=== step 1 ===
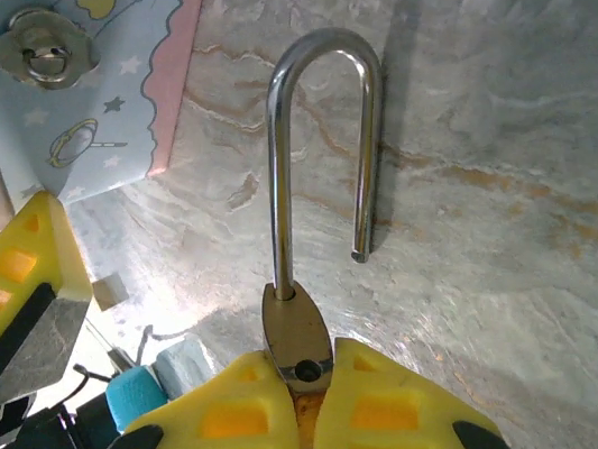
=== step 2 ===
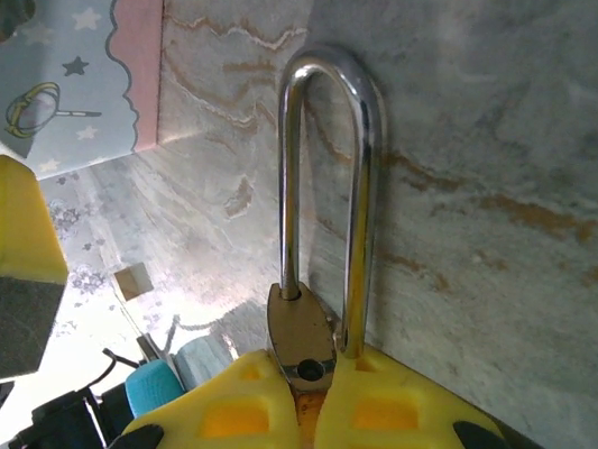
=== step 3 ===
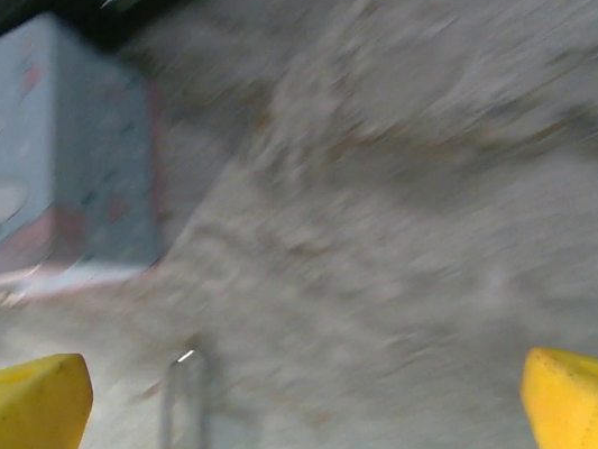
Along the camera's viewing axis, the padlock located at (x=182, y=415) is 9.2 in out.
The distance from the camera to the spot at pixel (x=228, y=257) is 9.3 in.
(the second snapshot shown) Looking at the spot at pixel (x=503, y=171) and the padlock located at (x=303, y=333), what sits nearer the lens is the spot at pixel (x=503, y=171).
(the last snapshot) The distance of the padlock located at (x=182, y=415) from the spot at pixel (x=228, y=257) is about 3.4 in.
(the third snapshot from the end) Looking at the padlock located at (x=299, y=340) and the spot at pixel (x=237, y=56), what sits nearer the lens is the padlock located at (x=299, y=340).
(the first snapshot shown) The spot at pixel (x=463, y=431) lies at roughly 2.4 in from the camera.
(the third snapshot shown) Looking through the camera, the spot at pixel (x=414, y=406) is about 7.2 in away.
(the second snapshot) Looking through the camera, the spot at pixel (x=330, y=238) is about 3.4 in away.
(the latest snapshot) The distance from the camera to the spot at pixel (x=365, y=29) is 8.2 in.
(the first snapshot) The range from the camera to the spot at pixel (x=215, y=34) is 4.7 in.
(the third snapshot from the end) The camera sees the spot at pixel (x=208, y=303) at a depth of 8.4 in.
